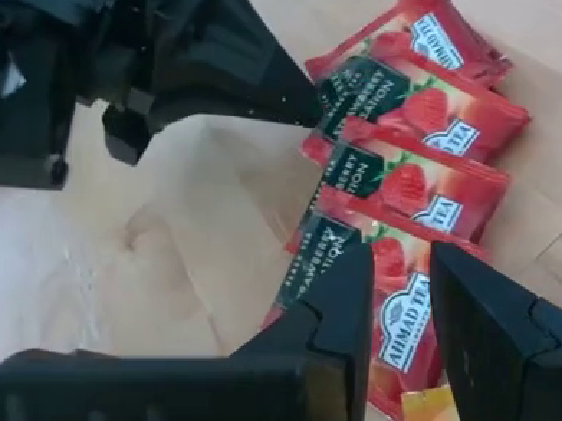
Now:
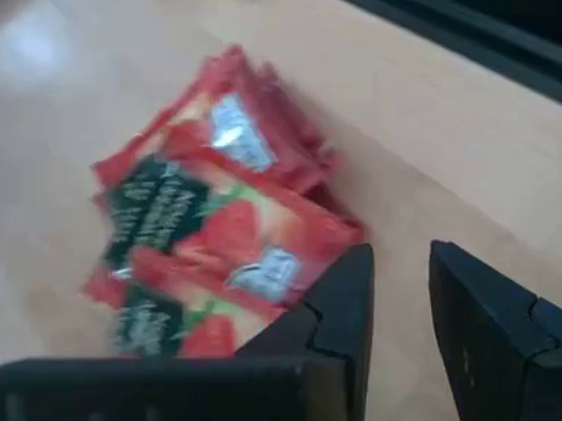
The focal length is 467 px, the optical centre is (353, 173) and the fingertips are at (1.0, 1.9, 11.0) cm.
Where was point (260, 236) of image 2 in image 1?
[449, 113]
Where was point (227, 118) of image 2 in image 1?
[425, 30]
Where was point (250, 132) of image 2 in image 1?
[445, 42]
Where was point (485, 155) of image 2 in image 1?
out of view
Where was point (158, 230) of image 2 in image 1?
[365, 107]
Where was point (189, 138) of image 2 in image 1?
[391, 45]
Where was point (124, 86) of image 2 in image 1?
[320, 25]
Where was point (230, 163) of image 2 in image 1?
[427, 62]
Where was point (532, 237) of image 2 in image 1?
out of view
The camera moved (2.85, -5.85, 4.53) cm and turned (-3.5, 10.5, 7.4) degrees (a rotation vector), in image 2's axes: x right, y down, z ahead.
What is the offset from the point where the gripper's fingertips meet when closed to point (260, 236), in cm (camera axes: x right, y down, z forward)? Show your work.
In image 1: (449, 113)
Lens distortion: small
Without the rotation = (449, 113) rotated by (3.5, -10.5, -7.4) degrees = (353, 79)
Parallax in y = 79 - 236 = -157 px
Pixels from centre = 79 - 173 = -94 px
Depth = (focal length × move down - pixels from centre × move ahead) / parallax = (467 × (-5.85) - (-94) × 4.53) / (-157) = (-2731.95 - (-425.82)) / (-157) = -2306.13 / (-157) = 14.7 cm
Right of the camera = (x - centre x) × depth / focal length = (260 - 353) × 14.7 / 467 = -2.9 cm
Down from the camera = (y - centre y) × depth / focal length = (236 - 173) × 14.7 / 467 = 2.0 cm
From the fingertips = (right, down, depth) - fingertips = (-2.9, 2.0, 14.7) - (1.0, 1.9, 11.0) = (-3.9, 0.1, 3.7) cm
Between the fingers? no
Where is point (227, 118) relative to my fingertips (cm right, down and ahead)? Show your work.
In image 1: (425, 30)
Lens distortion: small
Without the rotation = (425, 30) rotated by (3.5, -10.5, -7.4) degrees = (319, -3)
Parallax in y = -3 - 118 = -121 px
Pixels from centre = -3 - 173 = -176 px
Depth = (focal length × move down - pixels from centre × move ahead) / parallax = (467 × (-5.85) - (-176) × 4.53) / (-121) = (-2731.95 - (-797.28)) / (-121) = -1934.67 / (-121) = 16.0 cm
Right of the camera = (x - centre x) × depth / focal length = (227 - 353) × 16.0 / 467 = -4.3 cm
Down from the camera = (y - centre y) × depth / focal length = (118 - 173) × 16.0 / 467 = -1.9 cm
From the fingertips = (right, down, depth) - fingertips = (-4.3, -1.9, 16.0) - (1.0, 1.9, 11.0) = (-5.3, -3.8, 5.0) cm
Between the fingers? no
